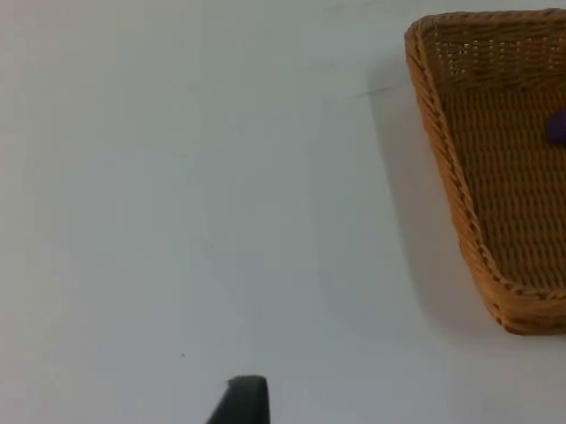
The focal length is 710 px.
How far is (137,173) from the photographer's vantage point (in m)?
0.569

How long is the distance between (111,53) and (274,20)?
16.4cm

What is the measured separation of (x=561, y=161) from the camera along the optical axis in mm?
565

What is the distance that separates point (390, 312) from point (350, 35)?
1.074 feet

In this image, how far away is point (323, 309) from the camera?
482 mm

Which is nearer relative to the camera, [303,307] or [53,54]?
[303,307]

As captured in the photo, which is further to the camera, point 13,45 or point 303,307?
point 13,45

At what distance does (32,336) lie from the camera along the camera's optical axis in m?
0.468

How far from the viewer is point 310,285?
1.623 feet

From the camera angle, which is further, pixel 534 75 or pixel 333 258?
pixel 534 75

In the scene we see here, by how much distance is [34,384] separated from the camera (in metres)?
0.444

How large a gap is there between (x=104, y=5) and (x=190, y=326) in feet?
1.340

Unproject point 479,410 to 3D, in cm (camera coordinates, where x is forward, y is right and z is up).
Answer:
(43.2, 12.0, -12.1)

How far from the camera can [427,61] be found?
563mm

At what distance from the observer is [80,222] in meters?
0.535

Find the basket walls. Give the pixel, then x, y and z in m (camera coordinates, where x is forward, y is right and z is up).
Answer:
[433,109], at (0.525, 0.111, 0.076)

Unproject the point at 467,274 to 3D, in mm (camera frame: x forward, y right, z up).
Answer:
(502, 130, -44)

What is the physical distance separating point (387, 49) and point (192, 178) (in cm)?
24.5
